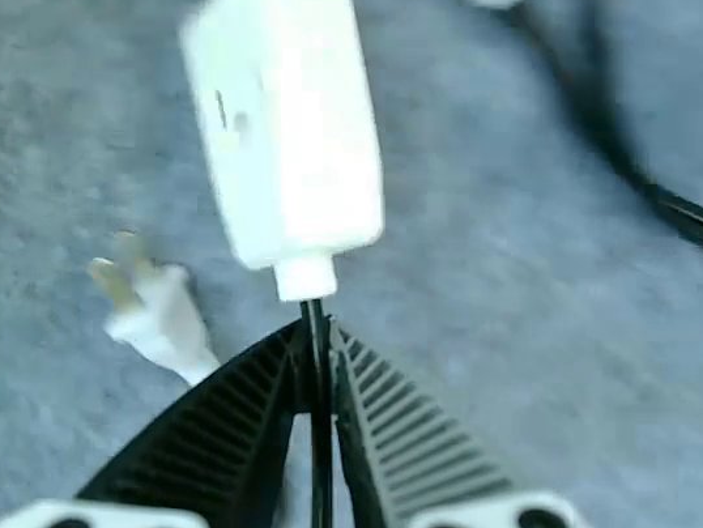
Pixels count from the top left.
[request] Relative to the camera, is the spot at pixel (578, 284) nearer than the spot at pixel (371, 0)?
[reply] No
[request] What's the z-distance of the spot at pixel (627, 352) from the camera?
[reply] 17.1 cm
[request] Next: depth of the spot at pixel (665, 216) minus depth of the spot at pixel (173, 15).
[reply] 2.3 cm
[request] What's the distance to the spot at pixel (169, 324) from the camera position?
[reply] 15.6 cm
[request] For this image, determine the depth of the spot at pixel (410, 145).
[reply] 14.0 cm
